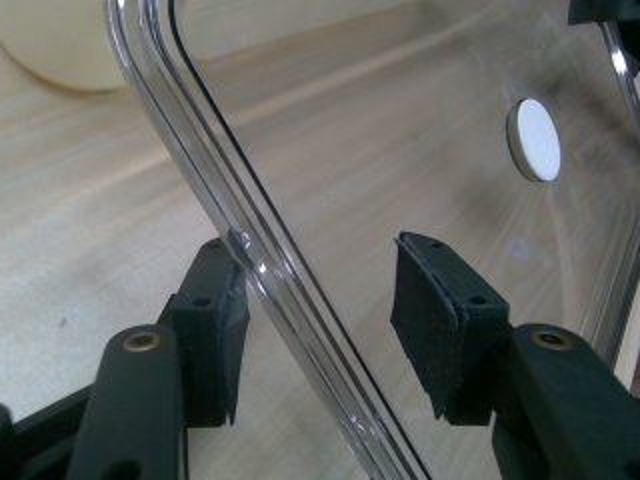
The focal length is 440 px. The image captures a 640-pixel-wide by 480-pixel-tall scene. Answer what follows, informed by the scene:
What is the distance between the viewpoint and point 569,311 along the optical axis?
0.733 ft

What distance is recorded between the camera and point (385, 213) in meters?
0.184

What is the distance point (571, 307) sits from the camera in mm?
225

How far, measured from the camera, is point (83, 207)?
12.1cm

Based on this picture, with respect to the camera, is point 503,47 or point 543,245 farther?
point 503,47

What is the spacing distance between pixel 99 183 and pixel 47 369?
0.184ft

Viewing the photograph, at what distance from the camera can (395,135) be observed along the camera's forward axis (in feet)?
0.699

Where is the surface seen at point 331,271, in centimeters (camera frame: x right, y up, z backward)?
(0.4, -1.1, -15.6)

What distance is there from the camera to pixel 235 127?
0.163 metres

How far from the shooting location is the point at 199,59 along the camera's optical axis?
0.545 ft

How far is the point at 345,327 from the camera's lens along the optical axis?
0.142 metres

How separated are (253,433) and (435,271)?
0.070m

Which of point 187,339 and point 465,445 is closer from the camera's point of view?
point 187,339

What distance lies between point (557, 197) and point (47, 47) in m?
0.265

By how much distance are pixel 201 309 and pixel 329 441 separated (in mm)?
71

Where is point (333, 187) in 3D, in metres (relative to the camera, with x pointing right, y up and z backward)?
(0.005, 0.021, -0.176)

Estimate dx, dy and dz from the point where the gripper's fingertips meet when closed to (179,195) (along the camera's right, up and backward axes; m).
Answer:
(-0.045, 0.022, -0.025)

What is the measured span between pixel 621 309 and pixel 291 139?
201 millimetres

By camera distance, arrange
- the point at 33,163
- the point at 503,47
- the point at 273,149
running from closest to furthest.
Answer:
the point at 33,163, the point at 273,149, the point at 503,47

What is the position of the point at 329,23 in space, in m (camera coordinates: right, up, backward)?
(0.004, 0.111, -0.222)

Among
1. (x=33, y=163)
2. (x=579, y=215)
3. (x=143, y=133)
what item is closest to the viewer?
(x=33, y=163)

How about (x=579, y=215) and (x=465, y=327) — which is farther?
(x=579, y=215)

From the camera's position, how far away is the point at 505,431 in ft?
0.232

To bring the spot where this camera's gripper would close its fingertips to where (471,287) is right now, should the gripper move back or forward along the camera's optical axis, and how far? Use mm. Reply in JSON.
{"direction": "back", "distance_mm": 35}

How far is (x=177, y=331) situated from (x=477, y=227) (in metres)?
0.173

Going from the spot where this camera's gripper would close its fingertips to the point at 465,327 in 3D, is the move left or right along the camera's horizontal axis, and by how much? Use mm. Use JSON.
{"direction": "right", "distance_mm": 24}

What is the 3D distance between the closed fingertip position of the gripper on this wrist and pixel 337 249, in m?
0.049
